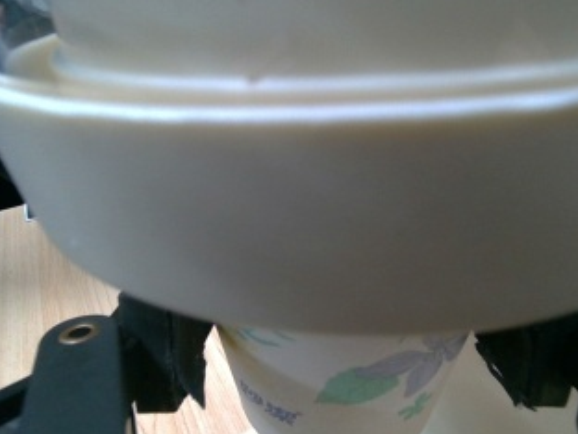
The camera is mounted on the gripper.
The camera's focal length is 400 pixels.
What is the distance between the camera and pixel column 462, row 388?
=> approx. 209 millimeters
What is the distance between the camera and pixel column 136, row 342?
=> approx. 70 millimeters
What is the distance between the camera and pixel column 41, row 238?
=> approx. 354 millimeters
